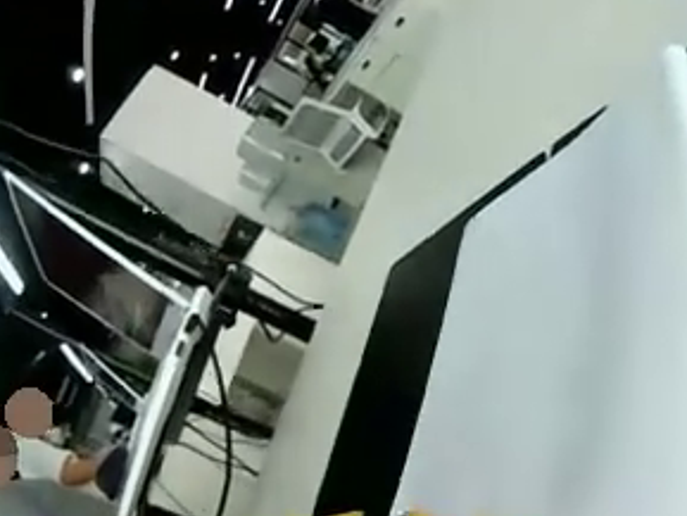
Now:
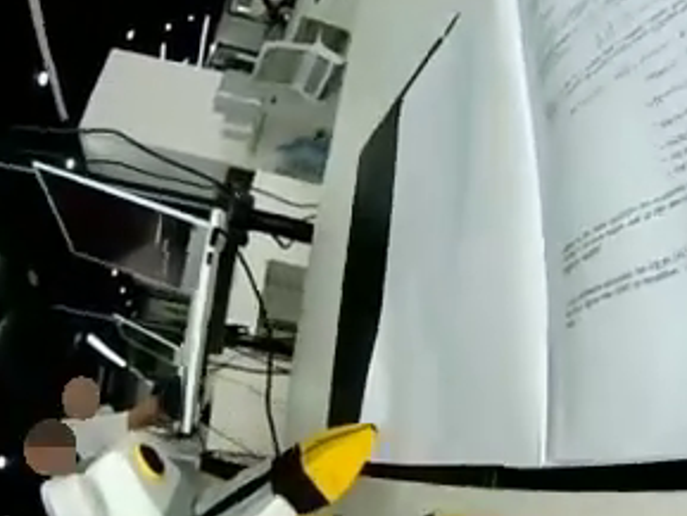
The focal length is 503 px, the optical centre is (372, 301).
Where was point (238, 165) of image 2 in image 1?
[247, 215]
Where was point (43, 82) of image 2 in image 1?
[78, 78]
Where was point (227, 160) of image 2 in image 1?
[236, 207]
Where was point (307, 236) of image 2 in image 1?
[305, 332]
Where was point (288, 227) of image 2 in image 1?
[282, 317]
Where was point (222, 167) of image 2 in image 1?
[229, 213]
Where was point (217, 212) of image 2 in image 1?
[202, 292]
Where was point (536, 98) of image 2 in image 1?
out of view
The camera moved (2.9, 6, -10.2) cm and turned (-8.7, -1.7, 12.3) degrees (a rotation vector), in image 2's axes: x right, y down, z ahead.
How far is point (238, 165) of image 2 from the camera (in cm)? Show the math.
Same point in image 1: (247, 215)
Lens distortion: too large to triangulate
Estimated depth ≈ 416.9 cm
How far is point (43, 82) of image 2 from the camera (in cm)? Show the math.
Same point in image 1: (78, 78)
Lens distortion: too large to triangulate
Estimated depth ≈ 314.5 cm
